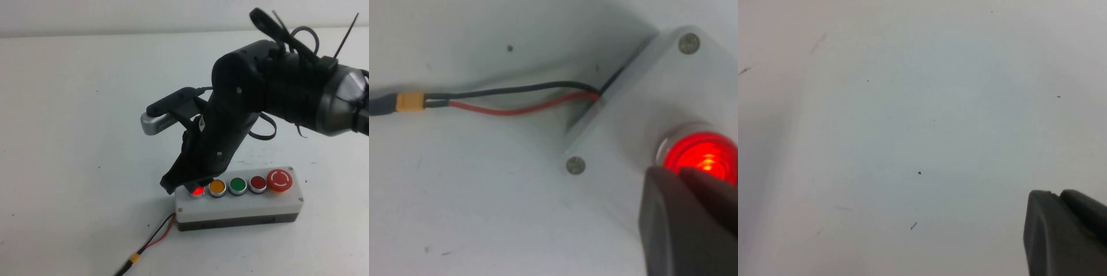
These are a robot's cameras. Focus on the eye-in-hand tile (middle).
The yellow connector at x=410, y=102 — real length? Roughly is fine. 16 millimeters
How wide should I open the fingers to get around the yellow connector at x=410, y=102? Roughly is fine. 11 millimeters
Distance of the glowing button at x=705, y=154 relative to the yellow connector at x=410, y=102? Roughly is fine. 160 millimeters
